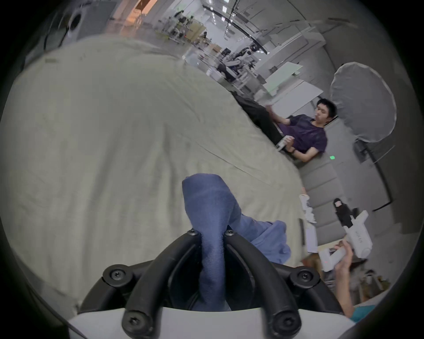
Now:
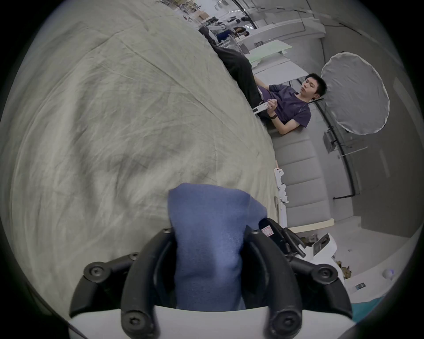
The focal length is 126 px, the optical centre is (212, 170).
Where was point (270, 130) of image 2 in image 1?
[295, 160]
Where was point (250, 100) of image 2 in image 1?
[273, 139]
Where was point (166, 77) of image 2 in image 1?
[221, 160]
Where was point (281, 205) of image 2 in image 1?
[309, 225]
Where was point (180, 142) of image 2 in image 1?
[233, 194]
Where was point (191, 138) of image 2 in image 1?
[237, 191]
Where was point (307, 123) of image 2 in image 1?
[324, 148]
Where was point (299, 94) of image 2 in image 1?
[314, 121]
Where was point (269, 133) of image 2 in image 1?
[295, 163]
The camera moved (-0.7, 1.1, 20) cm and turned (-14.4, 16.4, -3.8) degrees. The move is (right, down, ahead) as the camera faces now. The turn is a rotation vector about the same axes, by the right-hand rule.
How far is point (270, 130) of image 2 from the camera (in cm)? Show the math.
In image 1: (295, 160)
Lens distortion: too large to triangulate
Estimated depth ≈ 100.7 cm
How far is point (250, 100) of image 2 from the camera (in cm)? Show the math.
In image 1: (273, 139)
Lens distortion: too large to triangulate
Estimated depth ≈ 69.3 cm
